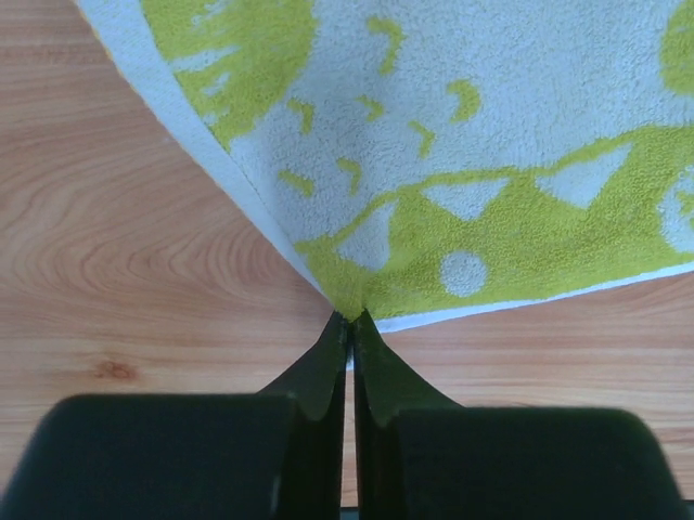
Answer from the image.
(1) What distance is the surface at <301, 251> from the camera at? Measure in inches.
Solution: Approximately 5.2in
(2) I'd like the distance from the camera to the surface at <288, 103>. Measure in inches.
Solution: Approximately 4.2in
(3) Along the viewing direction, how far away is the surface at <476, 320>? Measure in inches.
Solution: Approximately 6.0in
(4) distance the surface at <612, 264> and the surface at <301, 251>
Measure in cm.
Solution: Approximately 9.8cm
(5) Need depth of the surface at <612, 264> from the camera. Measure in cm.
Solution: Approximately 13.2cm
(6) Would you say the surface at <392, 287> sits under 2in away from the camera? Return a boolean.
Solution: False
